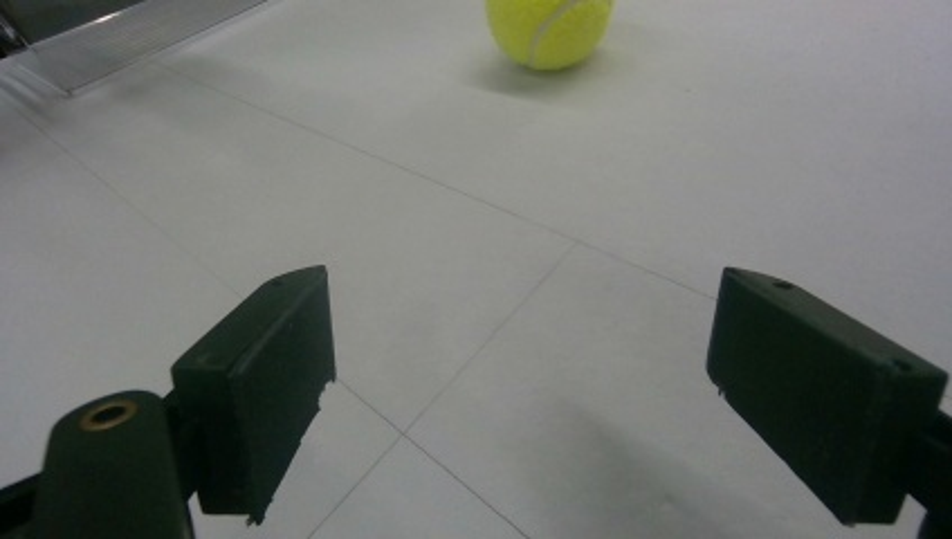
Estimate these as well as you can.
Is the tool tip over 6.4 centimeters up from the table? No
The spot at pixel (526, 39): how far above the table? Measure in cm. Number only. 2.8
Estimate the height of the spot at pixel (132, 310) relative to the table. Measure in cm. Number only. 0.0
